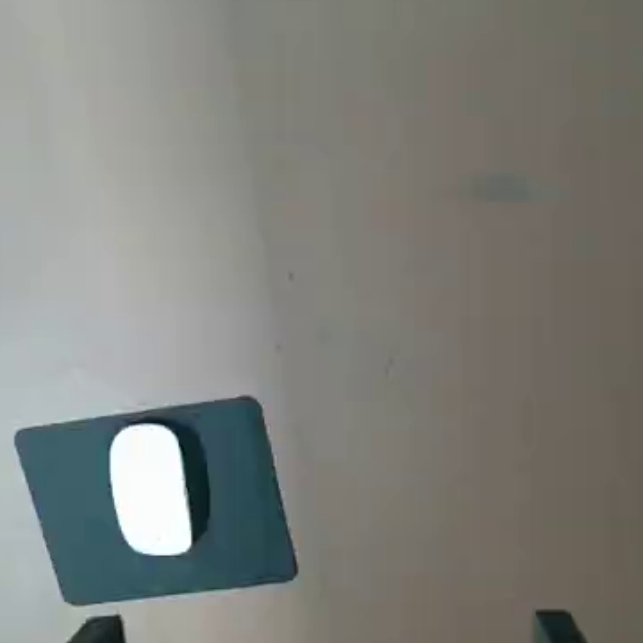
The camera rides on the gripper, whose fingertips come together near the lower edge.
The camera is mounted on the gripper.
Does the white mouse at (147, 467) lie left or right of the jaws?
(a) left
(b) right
(a)
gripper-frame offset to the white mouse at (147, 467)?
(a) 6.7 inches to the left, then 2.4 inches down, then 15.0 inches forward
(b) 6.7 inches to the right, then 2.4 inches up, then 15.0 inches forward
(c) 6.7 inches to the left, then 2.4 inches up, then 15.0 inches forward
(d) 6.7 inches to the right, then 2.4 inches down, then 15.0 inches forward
(a)
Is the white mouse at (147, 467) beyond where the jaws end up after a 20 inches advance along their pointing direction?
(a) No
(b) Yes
(a)
